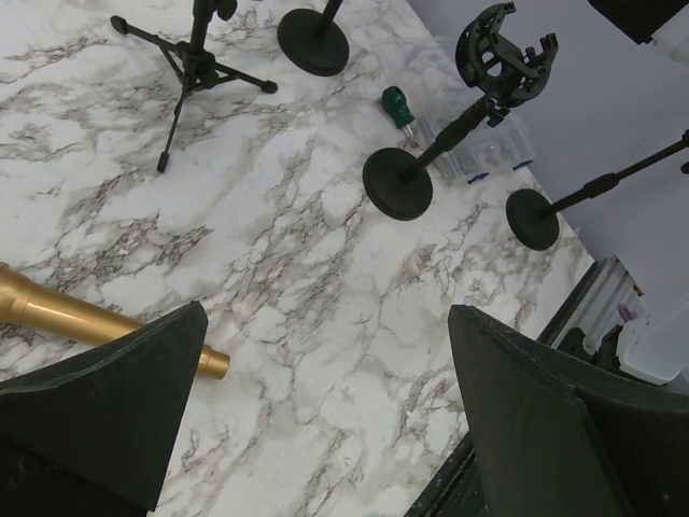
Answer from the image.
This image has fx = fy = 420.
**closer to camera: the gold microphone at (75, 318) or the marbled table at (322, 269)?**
the gold microphone

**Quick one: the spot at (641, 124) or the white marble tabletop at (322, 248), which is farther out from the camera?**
the spot at (641, 124)

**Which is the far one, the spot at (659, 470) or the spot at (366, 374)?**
the spot at (366, 374)

